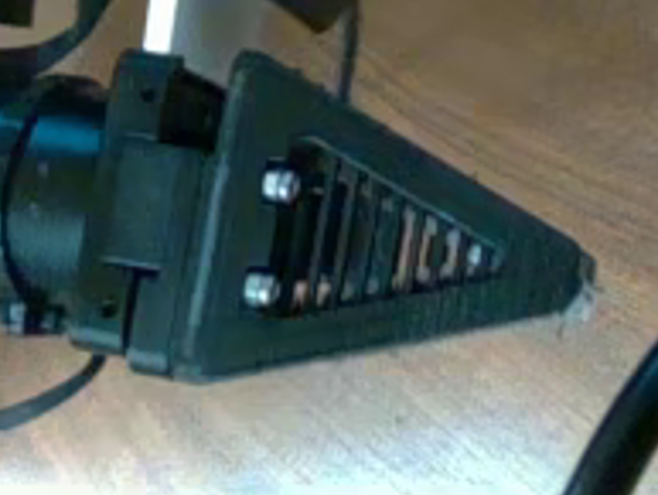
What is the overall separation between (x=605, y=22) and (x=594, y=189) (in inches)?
2.94

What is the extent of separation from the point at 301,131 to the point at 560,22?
283 mm

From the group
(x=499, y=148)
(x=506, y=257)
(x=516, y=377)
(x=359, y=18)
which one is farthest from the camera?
(x=359, y=18)

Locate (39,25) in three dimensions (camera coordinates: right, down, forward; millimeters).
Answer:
(-194, -152, 796)

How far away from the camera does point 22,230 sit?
252mm

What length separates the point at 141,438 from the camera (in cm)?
66.6

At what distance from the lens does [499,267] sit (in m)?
0.23

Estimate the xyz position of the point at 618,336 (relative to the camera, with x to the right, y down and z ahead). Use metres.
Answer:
(0.111, 0.034, 0.414)

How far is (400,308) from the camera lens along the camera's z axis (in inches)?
8.94

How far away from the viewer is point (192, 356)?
0.23 metres

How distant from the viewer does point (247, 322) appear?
0.23 m

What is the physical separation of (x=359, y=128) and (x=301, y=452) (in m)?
0.34

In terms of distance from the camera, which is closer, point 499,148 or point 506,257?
point 506,257

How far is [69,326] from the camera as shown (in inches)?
9.48

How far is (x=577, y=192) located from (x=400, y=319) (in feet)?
0.79

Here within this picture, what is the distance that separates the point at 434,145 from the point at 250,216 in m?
0.31

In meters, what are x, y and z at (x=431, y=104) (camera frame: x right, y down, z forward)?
(0.050, -0.069, 0.533)

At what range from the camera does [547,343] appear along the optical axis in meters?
0.44

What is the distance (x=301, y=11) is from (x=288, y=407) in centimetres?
31.0

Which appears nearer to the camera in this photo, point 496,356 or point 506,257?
point 506,257

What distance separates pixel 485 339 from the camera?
1.539 ft

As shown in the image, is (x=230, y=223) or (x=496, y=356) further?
(x=496, y=356)

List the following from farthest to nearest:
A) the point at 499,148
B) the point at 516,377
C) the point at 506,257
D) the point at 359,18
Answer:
the point at 359,18
the point at 499,148
the point at 516,377
the point at 506,257
